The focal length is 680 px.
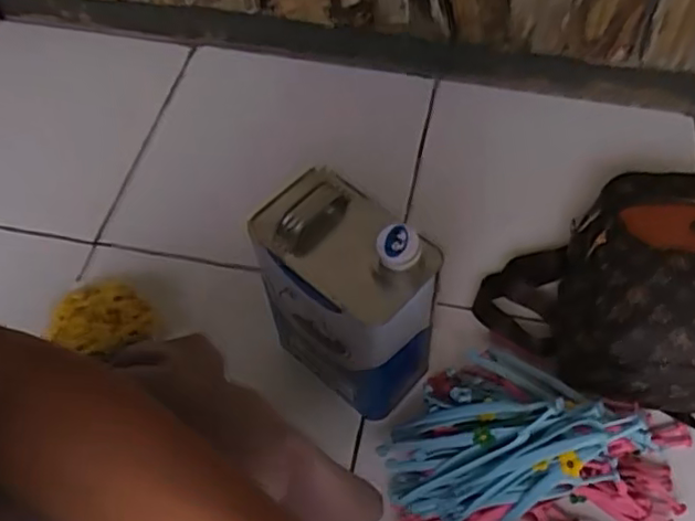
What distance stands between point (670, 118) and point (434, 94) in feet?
1.139

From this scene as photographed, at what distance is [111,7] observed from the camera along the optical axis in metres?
1.055

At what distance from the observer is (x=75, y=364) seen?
1.064 ft

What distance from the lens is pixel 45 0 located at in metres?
1.071

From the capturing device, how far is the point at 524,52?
0.971 m

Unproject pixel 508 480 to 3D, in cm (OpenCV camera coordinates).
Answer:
(15.3, 20.9, 63.4)

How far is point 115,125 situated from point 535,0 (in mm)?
728

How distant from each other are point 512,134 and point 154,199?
650mm

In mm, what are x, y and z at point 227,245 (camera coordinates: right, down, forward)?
(-224, -28, 1277)

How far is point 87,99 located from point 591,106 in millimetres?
824

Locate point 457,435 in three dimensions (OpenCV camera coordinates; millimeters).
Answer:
(112, 177, 680)

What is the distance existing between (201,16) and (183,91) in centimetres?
14.2

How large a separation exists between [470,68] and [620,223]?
38.7cm

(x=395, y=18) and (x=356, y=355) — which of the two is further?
(x=395, y=18)

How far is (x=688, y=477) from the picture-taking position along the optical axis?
2.324 feet

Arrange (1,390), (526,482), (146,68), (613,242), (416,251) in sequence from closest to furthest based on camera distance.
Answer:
(1,390), (416,251), (526,482), (613,242), (146,68)

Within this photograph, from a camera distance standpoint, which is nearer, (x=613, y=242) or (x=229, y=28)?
(x=613, y=242)

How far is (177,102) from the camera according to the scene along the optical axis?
114.1cm

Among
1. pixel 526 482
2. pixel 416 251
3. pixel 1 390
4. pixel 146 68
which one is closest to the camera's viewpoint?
pixel 1 390

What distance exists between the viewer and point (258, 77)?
3.598ft

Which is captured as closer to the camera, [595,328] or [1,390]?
[1,390]

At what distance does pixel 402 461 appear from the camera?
0.703 meters

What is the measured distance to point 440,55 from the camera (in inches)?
39.66
